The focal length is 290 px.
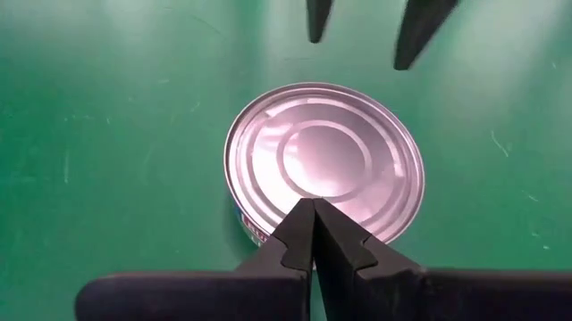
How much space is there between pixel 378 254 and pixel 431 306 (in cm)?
2.8

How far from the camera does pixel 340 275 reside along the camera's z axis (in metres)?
0.068

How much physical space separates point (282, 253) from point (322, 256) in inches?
0.93

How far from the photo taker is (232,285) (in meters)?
0.034

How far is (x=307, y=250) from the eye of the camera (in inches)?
2.61

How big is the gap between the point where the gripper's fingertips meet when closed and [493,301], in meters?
0.076

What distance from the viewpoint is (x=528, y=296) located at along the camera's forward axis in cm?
3.5

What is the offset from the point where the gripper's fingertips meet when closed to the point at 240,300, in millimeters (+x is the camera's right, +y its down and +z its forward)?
(-16, -2, -75)

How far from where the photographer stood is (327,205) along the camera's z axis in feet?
0.314

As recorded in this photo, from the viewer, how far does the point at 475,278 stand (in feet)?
0.114

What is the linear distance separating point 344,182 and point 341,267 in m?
0.046

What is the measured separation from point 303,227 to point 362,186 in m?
0.039

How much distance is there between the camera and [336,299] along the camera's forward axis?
7.2cm

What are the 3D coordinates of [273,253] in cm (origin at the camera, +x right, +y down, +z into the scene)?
(-0.3, 2.0, 6.4)

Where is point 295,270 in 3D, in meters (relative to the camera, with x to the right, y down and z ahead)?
(0.001, 0.021, 0.057)

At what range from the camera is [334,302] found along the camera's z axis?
0.074 metres

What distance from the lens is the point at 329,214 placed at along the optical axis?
8.7 cm

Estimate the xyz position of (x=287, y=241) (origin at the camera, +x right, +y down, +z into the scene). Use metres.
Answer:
(0.000, 0.019, 0.070)
